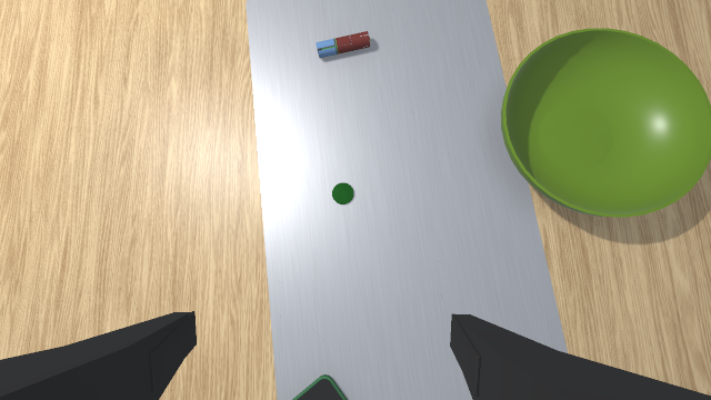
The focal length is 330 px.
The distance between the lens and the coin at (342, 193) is 38.7 centimetres.
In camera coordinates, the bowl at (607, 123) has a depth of 37.9 centimetres.
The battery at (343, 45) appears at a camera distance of 40.5 centimetres.
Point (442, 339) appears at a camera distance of 35.4 centimetres.
